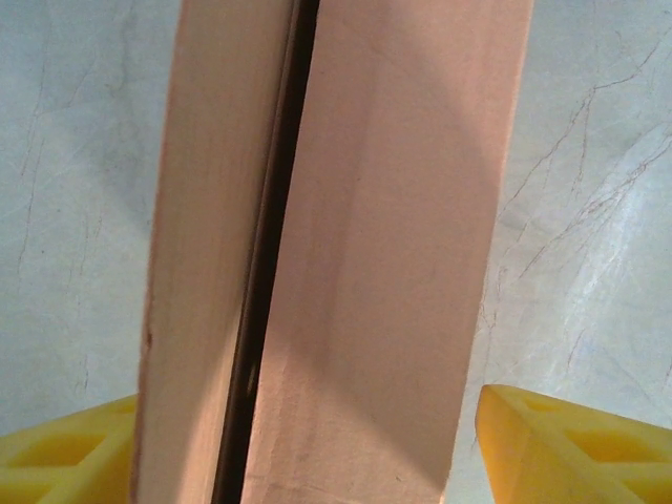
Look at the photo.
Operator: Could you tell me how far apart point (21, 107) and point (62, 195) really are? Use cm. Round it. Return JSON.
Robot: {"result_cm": 5}
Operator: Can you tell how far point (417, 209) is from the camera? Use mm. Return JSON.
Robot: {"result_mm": 74}
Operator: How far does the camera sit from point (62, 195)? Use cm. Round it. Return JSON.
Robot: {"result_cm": 19}
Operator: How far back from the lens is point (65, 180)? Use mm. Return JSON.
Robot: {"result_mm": 192}
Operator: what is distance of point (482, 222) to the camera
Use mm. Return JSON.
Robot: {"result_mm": 74}
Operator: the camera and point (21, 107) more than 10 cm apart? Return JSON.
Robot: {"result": true}
